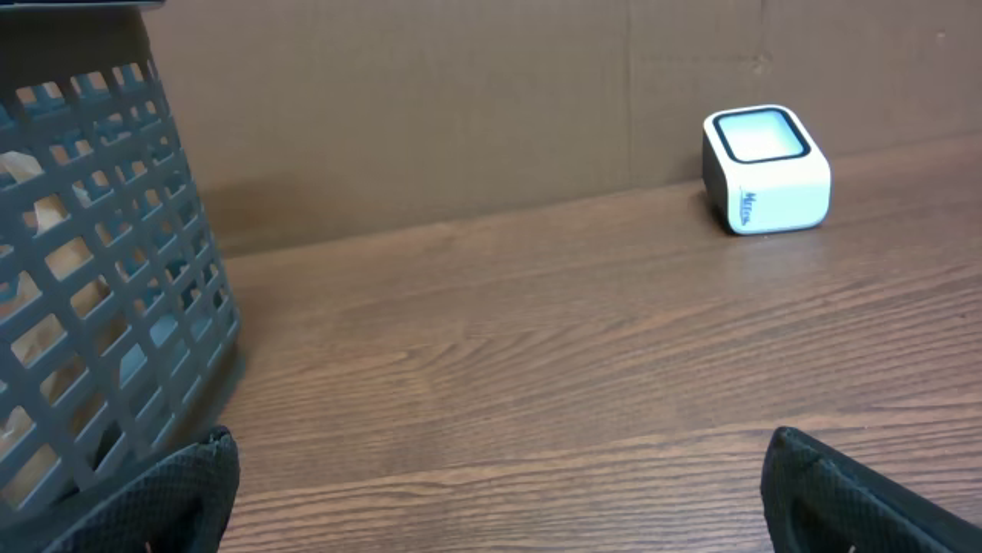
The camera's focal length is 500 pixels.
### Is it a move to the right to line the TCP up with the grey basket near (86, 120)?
Nope

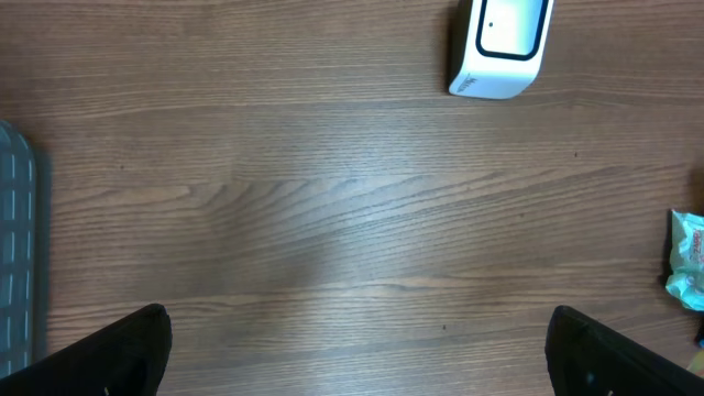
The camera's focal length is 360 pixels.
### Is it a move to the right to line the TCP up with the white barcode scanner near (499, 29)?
Yep

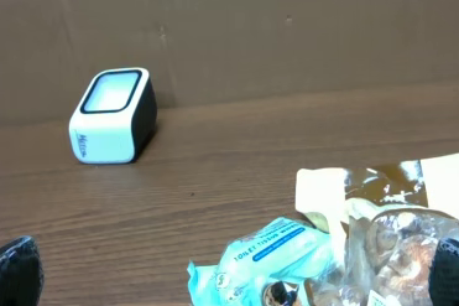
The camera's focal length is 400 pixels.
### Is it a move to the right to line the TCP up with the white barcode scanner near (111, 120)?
Nope

